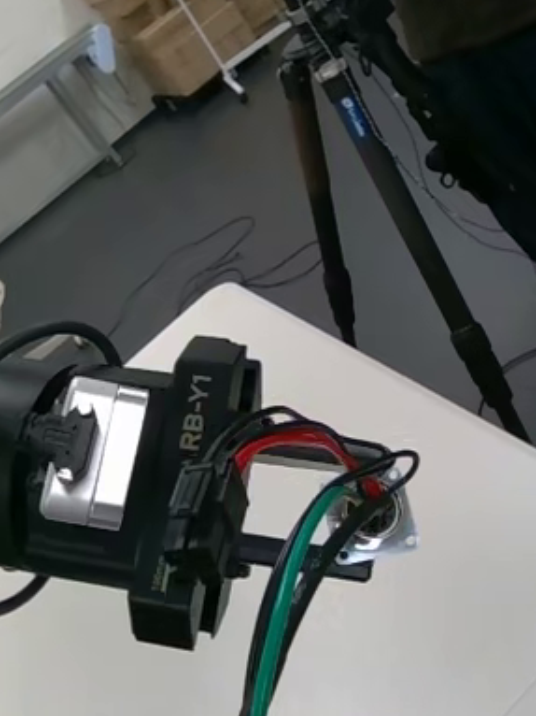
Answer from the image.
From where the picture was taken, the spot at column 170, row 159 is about 4606 mm away.
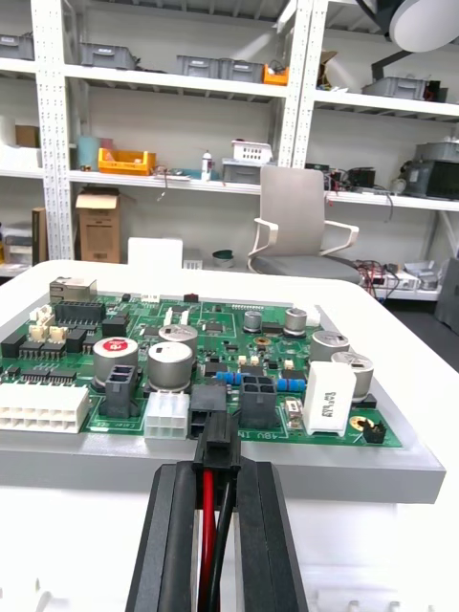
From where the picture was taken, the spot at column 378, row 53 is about 2674 mm away.
